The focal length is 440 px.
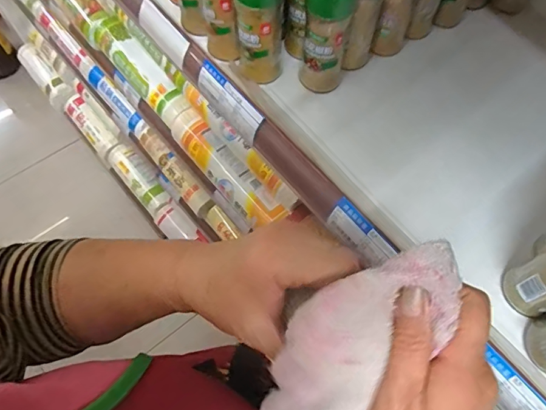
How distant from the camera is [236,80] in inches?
16.58

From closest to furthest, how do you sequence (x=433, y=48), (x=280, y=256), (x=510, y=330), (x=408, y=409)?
(x=408, y=409) → (x=280, y=256) → (x=510, y=330) → (x=433, y=48)

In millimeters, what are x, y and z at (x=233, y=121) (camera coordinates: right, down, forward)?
(-36, -80, 428)

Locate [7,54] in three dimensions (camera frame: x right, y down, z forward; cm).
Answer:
(-95.9, -54.9, 169.2)

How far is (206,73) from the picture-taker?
43.3 cm

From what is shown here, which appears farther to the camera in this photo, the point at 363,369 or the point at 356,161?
the point at 356,161

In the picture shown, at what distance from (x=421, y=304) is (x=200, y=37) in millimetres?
341

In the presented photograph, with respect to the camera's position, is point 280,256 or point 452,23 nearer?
point 280,256

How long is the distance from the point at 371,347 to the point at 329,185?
177 millimetres

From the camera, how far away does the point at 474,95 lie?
42.5cm

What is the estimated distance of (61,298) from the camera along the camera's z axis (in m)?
0.320

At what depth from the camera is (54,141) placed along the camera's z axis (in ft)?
5.358

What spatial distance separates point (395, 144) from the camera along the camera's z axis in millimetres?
396

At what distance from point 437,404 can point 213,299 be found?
13.9cm

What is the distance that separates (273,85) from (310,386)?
11.17 inches

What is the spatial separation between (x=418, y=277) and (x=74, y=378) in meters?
0.210

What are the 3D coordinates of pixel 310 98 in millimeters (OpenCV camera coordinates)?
(37, -101, 418)

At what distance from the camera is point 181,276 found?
0.969ft

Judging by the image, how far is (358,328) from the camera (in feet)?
0.719

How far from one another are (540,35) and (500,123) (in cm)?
14.9

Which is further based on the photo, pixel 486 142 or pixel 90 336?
pixel 486 142

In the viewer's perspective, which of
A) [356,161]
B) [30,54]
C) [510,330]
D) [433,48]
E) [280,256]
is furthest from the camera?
[30,54]

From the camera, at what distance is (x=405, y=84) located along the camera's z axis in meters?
0.425
